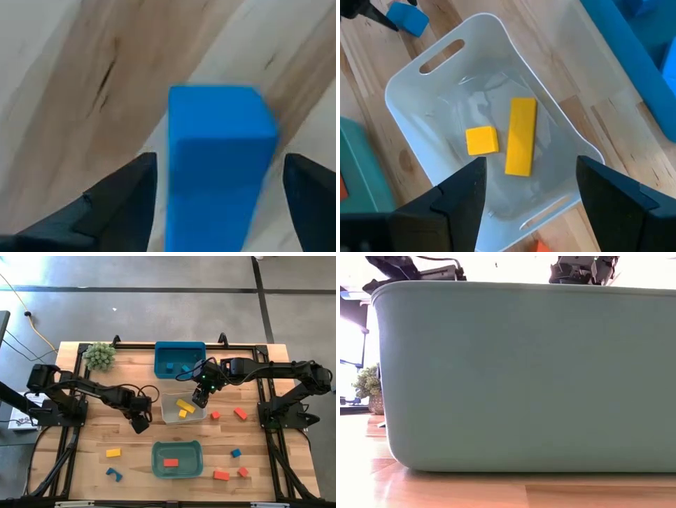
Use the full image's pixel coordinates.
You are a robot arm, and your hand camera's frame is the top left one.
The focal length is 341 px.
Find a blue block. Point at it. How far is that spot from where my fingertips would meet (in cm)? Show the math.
Where the fingertips would meet: at (227, 170), depth ≈ 11.0 cm
Blue block: at (215, 166), depth ≈ 10.1 cm
Forward = object depth − fingertip depth = 10.1 − 11.0 = -0.9 cm
Right of the fingertips ≈ -0.4 cm
Down from the fingertips ≈ -0.3 cm
Total distance = √(forward² + right² + down²) = √((-0.9)² + (-0.4)² + (-0.3)²) = 1.0 cm
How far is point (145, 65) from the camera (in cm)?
11.3
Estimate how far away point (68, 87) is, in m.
0.11
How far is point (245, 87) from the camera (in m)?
0.12
